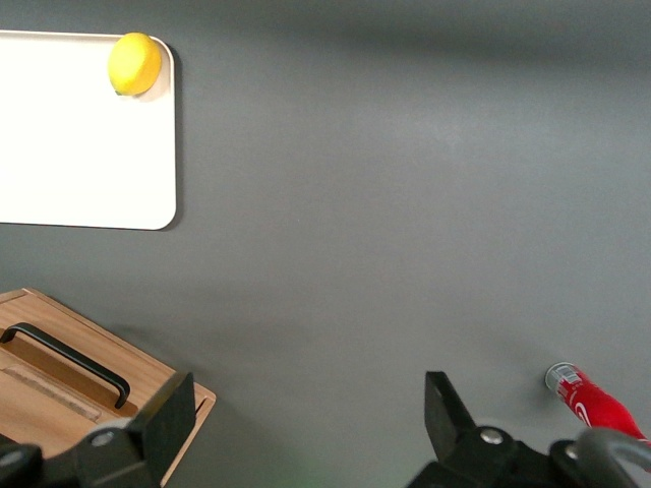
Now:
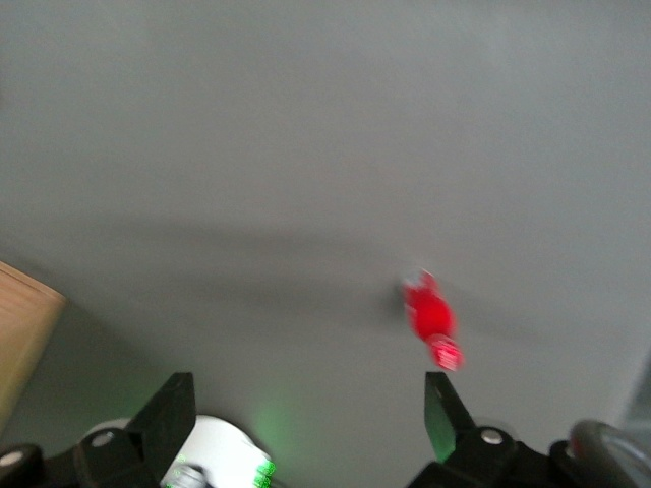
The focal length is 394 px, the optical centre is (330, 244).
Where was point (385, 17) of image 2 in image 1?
[538, 150]
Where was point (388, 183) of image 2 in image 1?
[539, 287]
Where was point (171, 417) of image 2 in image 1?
on the gripper
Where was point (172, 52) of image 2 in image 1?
[354, 181]
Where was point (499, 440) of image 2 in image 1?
on the gripper
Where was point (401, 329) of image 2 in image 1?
[550, 424]
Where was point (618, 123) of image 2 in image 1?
out of view
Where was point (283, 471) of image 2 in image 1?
out of view
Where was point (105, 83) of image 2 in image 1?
[292, 208]
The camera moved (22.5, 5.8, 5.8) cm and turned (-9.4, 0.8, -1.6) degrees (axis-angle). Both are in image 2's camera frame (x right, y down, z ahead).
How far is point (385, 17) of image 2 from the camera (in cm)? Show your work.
In image 1: (538, 150)
Lens distortion: small
With the camera's turn undone = (538, 150) rotated by (9.4, -0.8, 1.6) degrees = (546, 85)
Disparity in x = 546 − 385 = 161 px
Pixels from centre = 546 − 330 = 216 px
Depth = (focal length × move right − pixels from centre × move ahead) ÷ disparity = (394 × 22.5 − 216 × 5.8) ÷ 161 = (8865 − 1252.8) ÷ 161 = 7612.2 ÷ 161 = 47.3 cm
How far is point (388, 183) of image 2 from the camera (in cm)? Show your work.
In image 1: (539, 287)
Lens distortion: small
With the camera's turn undone = (539, 287) rotated by (9.4, -0.8, 1.6) degrees = (531, 228)
Disparity in x = 531 − 388 = 143 px
Pixels from centre = 531 − 330 = 201 px
Depth = (focal length × move right − pixels from centre × move ahead) ÷ disparity = (394 × 22.5 − 201 × 5.8) ÷ 143 = (8865 − 1165.8) ÷ 143 = 7699.2 ÷ 143 = 53.8 cm
